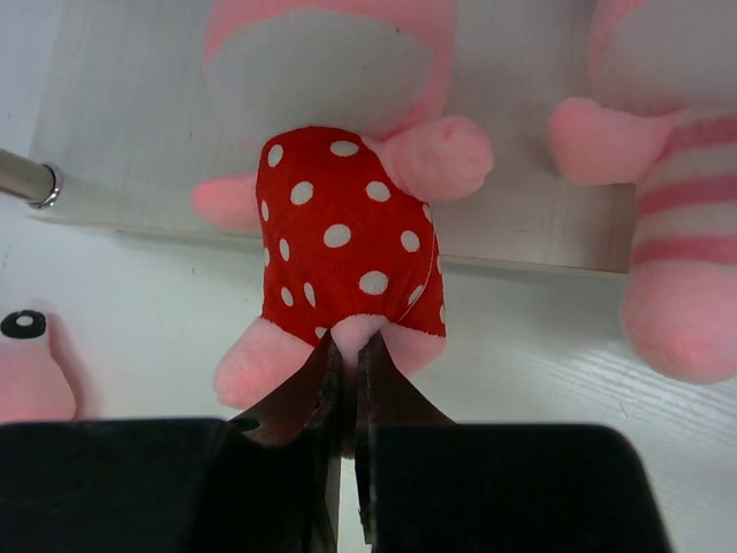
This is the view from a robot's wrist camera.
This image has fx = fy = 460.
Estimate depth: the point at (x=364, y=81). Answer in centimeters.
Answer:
13.9
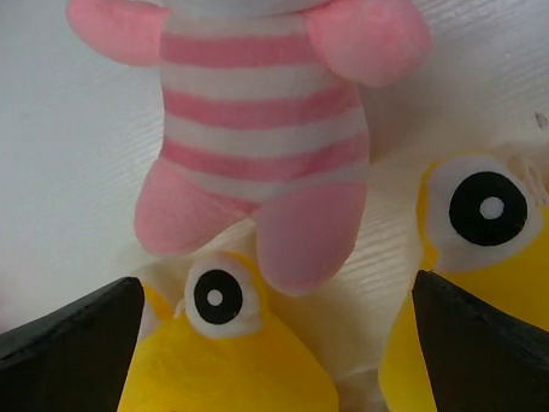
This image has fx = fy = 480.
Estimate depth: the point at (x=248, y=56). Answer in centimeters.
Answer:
15.2
